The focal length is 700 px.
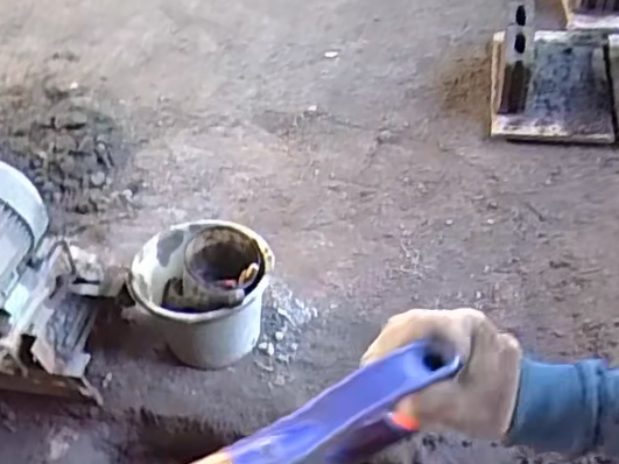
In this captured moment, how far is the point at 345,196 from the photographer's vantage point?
1619mm

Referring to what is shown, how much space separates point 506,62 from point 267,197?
25.20 inches

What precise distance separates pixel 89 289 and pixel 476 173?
0.891 meters

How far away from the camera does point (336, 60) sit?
74.92 inches

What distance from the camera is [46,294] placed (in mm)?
1292

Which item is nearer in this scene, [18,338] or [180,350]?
[18,338]

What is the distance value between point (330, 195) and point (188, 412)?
23.68 inches

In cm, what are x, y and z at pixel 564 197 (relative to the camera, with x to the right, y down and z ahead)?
(57.1, -7.7, 154.9)

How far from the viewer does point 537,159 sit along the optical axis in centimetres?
161.4

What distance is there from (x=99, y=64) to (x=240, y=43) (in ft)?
1.309

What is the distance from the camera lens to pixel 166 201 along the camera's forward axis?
5.553 feet

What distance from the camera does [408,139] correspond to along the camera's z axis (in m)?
1.708

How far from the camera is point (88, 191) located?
5.637 feet

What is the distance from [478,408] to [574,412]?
7.0 cm

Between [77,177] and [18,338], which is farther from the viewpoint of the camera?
[77,177]

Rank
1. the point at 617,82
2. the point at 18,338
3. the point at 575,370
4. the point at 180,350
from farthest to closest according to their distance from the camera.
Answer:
the point at 617,82, the point at 180,350, the point at 18,338, the point at 575,370

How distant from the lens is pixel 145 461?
4.638 feet

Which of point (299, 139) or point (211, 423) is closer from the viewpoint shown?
point (211, 423)

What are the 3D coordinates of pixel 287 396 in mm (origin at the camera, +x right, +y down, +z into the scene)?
(-41, 304, 1284)

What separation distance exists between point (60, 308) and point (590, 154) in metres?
1.209

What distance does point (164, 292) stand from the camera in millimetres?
1376

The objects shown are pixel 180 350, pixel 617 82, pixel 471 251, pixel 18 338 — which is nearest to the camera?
pixel 18 338

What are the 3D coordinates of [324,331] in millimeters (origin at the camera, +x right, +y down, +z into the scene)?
(30, 196, 1372)
